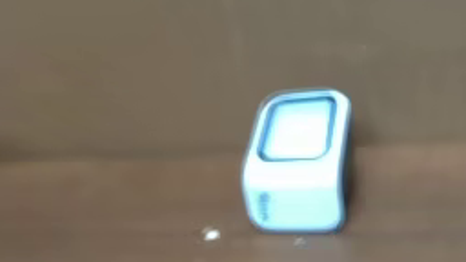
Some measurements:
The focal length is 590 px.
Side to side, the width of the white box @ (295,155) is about 0.095 m.
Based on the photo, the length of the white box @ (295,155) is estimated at 0.144 m.
